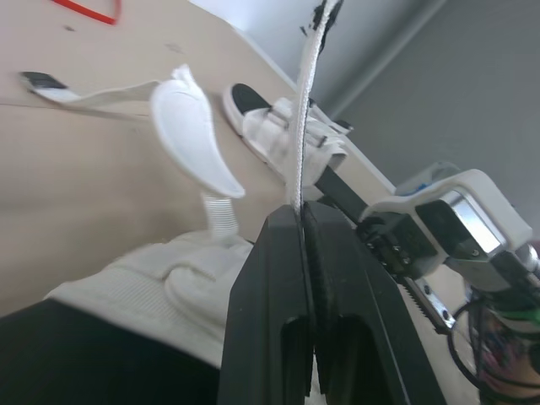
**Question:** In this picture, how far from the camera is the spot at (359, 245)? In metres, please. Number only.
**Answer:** 0.072

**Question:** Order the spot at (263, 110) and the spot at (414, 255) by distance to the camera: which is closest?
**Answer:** spot at (414, 255)

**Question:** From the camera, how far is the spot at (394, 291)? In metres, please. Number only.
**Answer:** 0.063

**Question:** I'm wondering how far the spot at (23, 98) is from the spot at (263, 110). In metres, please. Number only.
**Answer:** 0.236

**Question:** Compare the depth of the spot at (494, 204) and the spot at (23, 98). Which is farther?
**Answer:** spot at (23, 98)

